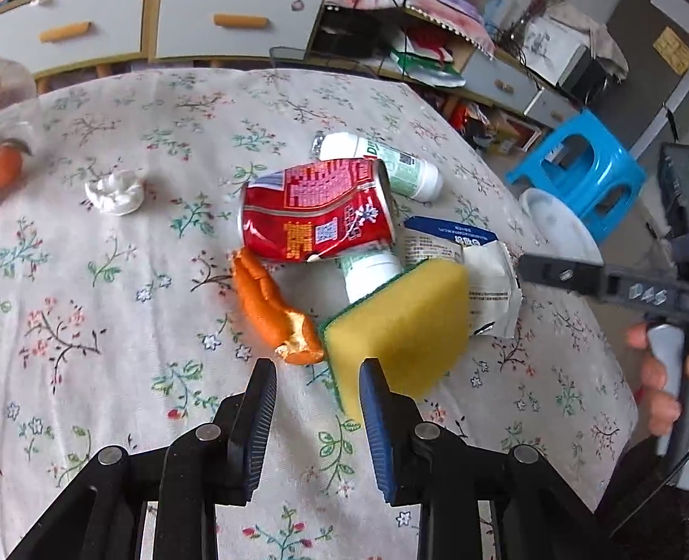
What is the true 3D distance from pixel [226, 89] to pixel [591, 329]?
Best guess: 19.4 inches.
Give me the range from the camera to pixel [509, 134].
Close to 48.4 inches.
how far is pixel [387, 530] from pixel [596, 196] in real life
The distance is about 46.2 inches.
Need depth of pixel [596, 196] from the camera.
Close to 33.9 inches.
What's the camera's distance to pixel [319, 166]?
Depth: 7.7 inches.
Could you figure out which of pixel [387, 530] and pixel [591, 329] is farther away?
Pixel [591, 329], by depth.
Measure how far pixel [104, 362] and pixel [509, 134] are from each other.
approx 60.7 inches
